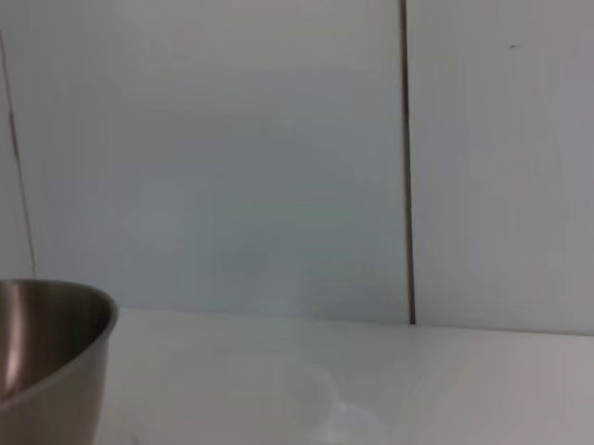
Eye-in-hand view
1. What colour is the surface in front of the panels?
It is white.
2. Seen from the camera, which is farther off, the spot at pixel x=102, y=152 or the spot at pixel x=471, y=291?
spot at pixel x=102, y=152
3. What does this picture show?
Part of a shiny metal container stands at the left on a pale, glossy surface, with plain panels separated by dark seams behind it.
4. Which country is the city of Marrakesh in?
Marrakesh is in Morocco.
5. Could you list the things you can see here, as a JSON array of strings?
["metal container with a rounded rim", "white surface", "pale wall panels"]
6. The white panelled wall near x=232, y=158 — depth? Answer in centimeters. Just the number.
50
7. What's the depth to the spot at pixel x=69, y=250? Answer in centimeters. Just the number.
59
